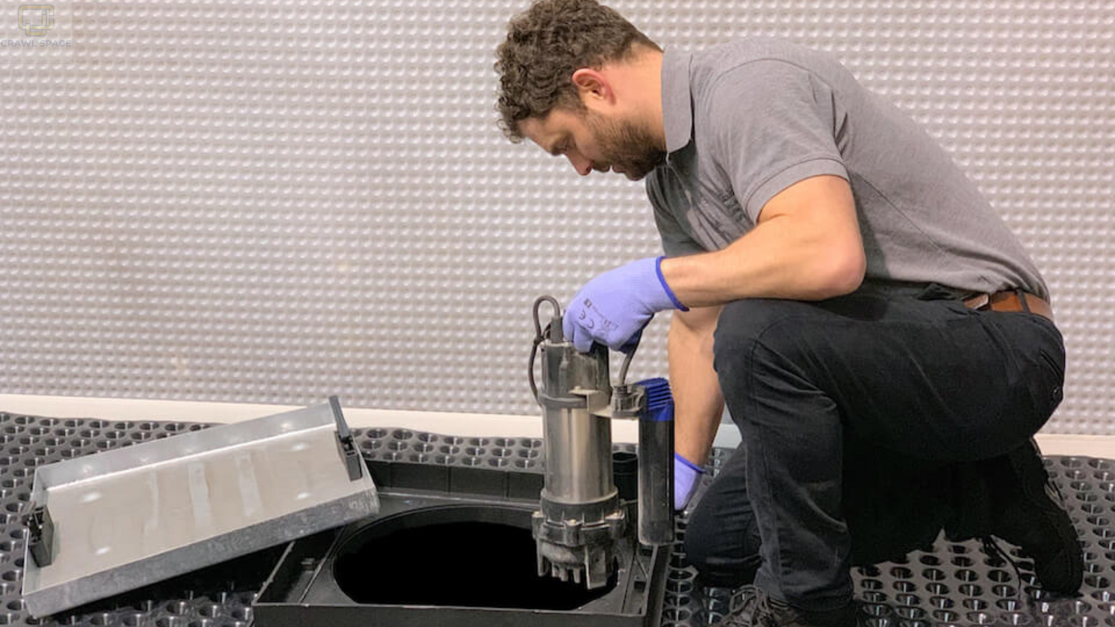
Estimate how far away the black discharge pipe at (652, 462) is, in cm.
143.7
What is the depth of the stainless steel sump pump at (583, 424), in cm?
143.6
